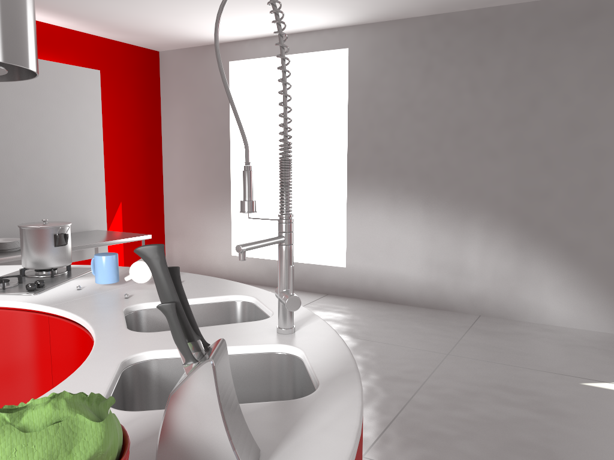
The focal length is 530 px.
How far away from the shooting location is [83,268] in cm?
220

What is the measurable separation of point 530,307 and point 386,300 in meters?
1.28

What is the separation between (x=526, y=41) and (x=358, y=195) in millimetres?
1922

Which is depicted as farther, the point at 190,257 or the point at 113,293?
the point at 190,257

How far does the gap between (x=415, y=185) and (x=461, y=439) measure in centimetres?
267

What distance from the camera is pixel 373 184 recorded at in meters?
5.02

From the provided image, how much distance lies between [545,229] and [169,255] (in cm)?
416

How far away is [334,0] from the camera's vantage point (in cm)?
421

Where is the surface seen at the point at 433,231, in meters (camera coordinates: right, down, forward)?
(1.14, 0.01, 4.79)

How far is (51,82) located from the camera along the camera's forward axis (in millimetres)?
4660

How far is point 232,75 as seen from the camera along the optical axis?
5.75m

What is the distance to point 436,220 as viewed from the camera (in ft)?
15.6

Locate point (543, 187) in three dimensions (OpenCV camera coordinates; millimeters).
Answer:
(1917, -347, 4310)

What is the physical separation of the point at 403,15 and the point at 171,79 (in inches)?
111

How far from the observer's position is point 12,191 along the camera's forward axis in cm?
441

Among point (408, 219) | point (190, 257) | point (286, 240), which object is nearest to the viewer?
point (286, 240)

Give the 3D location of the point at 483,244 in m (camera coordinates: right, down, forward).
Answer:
(1.52, 0.12, 4.59)

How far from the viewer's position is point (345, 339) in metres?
4.01

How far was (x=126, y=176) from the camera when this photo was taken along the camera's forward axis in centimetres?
583

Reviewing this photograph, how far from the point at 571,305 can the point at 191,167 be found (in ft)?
13.5

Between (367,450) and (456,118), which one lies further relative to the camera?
(456,118)

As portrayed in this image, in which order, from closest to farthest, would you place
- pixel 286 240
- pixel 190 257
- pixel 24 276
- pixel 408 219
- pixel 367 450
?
pixel 286 240
pixel 24 276
pixel 367 450
pixel 408 219
pixel 190 257

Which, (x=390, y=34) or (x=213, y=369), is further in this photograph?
(x=390, y=34)
